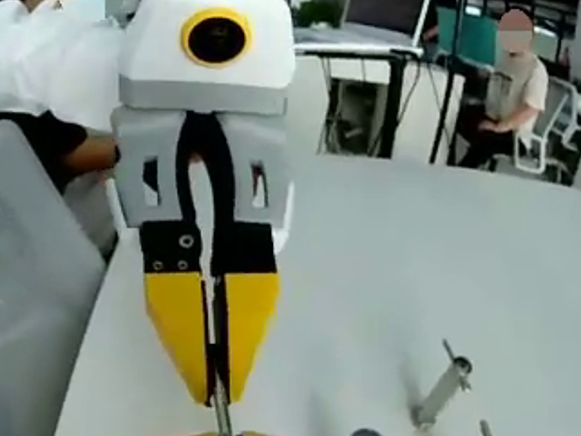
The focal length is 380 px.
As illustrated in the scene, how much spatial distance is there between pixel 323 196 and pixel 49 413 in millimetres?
380

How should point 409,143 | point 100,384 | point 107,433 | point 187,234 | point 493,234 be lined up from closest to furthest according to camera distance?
point 187,234
point 107,433
point 100,384
point 493,234
point 409,143

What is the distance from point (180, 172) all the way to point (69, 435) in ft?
0.584

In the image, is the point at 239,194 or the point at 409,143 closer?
the point at 239,194

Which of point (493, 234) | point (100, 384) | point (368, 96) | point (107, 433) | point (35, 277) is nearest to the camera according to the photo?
point (107, 433)

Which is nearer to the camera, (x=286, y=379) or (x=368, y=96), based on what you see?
(x=286, y=379)

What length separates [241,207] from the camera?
0.155 meters

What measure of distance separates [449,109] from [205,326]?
7.352ft

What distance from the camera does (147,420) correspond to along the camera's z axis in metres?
0.203

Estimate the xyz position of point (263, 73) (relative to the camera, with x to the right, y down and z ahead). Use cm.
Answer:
(-0.9, -6.2, 15.6)

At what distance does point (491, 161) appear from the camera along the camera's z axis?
211.9 cm

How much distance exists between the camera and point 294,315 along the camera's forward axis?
302 millimetres

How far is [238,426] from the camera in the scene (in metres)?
0.212

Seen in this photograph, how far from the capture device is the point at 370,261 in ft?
1.235

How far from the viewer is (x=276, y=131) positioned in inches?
7.11

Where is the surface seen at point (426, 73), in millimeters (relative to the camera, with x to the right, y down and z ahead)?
(763, -788, 1912)

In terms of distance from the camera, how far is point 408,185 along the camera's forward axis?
0.542 meters

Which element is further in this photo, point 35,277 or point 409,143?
point 409,143

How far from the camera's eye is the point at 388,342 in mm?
287

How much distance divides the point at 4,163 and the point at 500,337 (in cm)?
44.6

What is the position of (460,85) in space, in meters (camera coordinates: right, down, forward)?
(0.997, -0.762, 1.970)

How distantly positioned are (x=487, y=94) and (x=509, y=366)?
2043 mm

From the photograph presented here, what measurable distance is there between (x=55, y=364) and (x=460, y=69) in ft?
6.453
